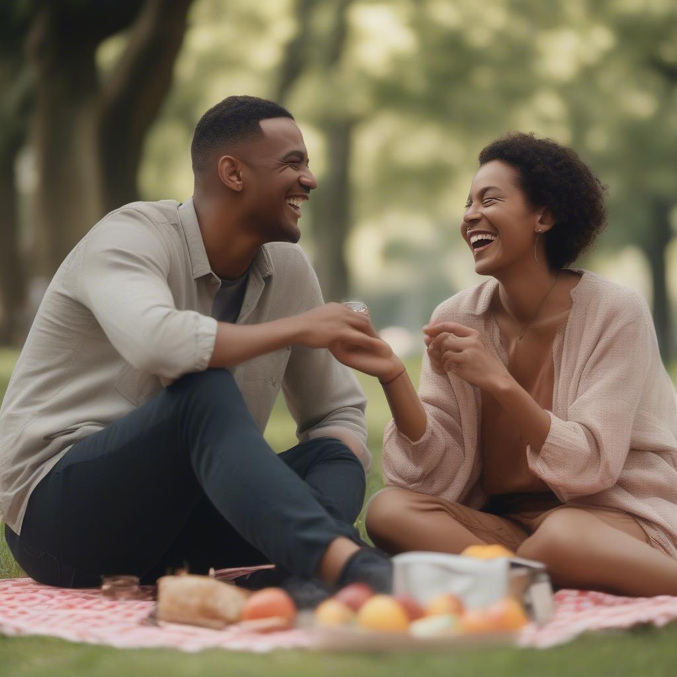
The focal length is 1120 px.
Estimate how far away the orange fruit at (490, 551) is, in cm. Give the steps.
Endpoints: (460, 553), (513, 553)
Real size ≈ 15.8 cm
Size in the image = 513 - 460 = 53 px
Depth = focal length * real size / size in the image = 1120 * 15.8 / 53 = 333.9 cm
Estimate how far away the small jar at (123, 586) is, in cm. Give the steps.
Endpoints: (100, 587), (141, 587)
Real size ≈ 13.4 cm
Size in the image = 141 - 100 = 41 px
Depth = focal length * real size / size in the image = 1120 * 13.4 / 41 = 366.0 cm
